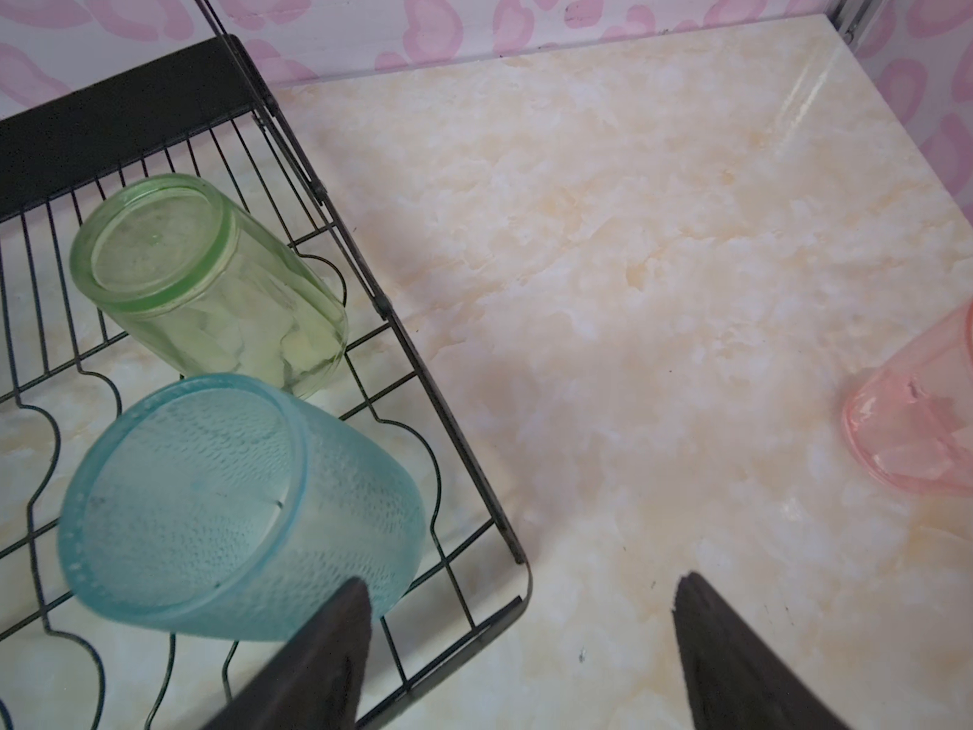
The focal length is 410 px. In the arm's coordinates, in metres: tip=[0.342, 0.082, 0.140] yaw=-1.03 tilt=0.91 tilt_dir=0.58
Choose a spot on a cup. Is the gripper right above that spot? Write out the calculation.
Cup: pixel (170, 488)
Spot straight below the gripper: (533, 587)
Offset right in the image ≈ -0.091 m
Offset up in the image ≈ 0.023 m
Image right, in the arm's axes = (cos(yaw), sin(yaw)) = (cos(-1.03), sin(-1.03)) = (0.515, -0.857)
Image up, in the arm's axes = (-sin(yaw), cos(yaw)) = (0.857, 0.515)
Move = offset right · image right + offset up · image up = -0.091 · (0.515, -0.857) + 0.023 · (0.857, 0.515) = (-0.027, 0.090) m
New position = tip + move = (0.342, 0.082) + (-0.027, 0.090) = (0.315, 0.172) m
Length of the move = √((-0.027)² + 0.090²) = 0.094 m
Lined up (within 0.02 m)? 0.094 ≥ 0.02, so no
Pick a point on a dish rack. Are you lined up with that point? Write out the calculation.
Dish rack: pixel (44, 368)
Spot straight below the gripper: (533, 587)
Offset right in the image ≈ -0.311 m
Offset up in the image ≈ 0.114 m
Image right, in the arm's axes = (cos(yaw), sin(yaw)) = (cos(-1.03), sin(-1.03)) = (0.515, -0.857)
Image up, in the arm's axes = (-sin(yaw), cos(yaw)) = (0.857, 0.515)
Move = offset right · image right + offset up · image up = -0.311 · (0.515, -0.857) + 0.114 · (0.857, 0.515) = (-0.062, 0.325) m
New position = tip + move = (0.342, 0.082) + (-0.062, 0.325) = (0.280, 0.407) m
Length of the move = √((-0.062)² + 0.325²) = 0.331 m
Lined up (within 0.02 m)? 0.331 ≥ 0.02, so no
